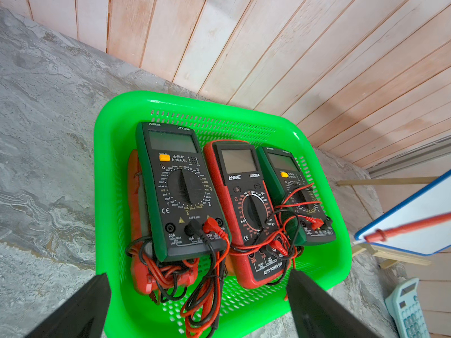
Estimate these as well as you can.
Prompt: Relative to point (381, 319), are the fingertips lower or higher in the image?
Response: Higher

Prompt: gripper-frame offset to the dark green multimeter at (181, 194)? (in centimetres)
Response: 1.8 to the left; 2.5 down; 11.0 forward

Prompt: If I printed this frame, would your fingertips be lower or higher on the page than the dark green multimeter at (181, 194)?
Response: Lower

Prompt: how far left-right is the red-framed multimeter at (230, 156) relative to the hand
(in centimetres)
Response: 4.5 to the right

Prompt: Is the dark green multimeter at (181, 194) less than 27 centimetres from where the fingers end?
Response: Yep

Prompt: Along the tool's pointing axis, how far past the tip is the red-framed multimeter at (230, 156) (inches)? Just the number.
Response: 7.4

